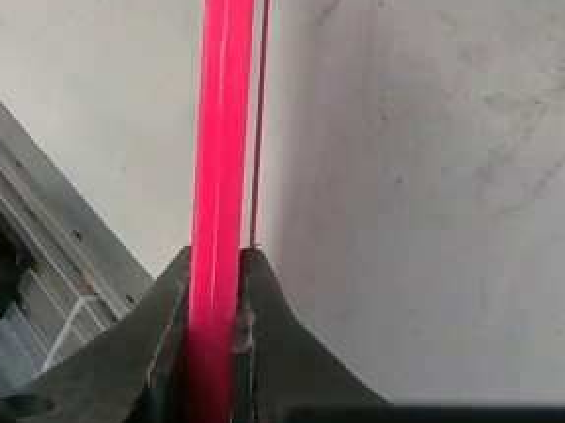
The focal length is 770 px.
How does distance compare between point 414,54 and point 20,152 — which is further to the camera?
point 20,152

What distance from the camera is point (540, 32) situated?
328 mm

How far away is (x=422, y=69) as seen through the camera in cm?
36.0

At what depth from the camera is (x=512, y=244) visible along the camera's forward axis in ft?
1.072

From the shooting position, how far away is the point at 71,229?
1.675ft

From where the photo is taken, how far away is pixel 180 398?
0.103 meters

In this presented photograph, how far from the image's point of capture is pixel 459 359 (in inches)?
13.24

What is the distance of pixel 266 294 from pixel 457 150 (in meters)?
0.242

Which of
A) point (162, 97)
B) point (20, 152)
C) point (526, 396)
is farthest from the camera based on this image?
point (20, 152)

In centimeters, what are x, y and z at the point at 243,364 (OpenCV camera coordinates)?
(-0.5, 1.9, 9.6)

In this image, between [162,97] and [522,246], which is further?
[162,97]

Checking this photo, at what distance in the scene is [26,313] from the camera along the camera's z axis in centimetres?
53.3

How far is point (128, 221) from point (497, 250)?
0.765 feet

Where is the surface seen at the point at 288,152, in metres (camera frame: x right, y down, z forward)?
(0.003, -0.031, 0.403)

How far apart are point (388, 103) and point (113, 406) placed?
12.13 inches

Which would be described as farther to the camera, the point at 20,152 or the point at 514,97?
the point at 20,152

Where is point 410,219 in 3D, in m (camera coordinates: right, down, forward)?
(0.058, 0.003, 0.357)

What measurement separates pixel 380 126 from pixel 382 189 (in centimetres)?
3.0

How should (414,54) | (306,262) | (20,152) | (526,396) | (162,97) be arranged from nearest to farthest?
(526,396) → (414,54) → (306,262) → (162,97) → (20,152)

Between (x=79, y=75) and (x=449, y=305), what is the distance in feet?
0.998

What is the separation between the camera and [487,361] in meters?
0.329

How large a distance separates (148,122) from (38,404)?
1.326 feet

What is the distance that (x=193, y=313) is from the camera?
0.100 metres
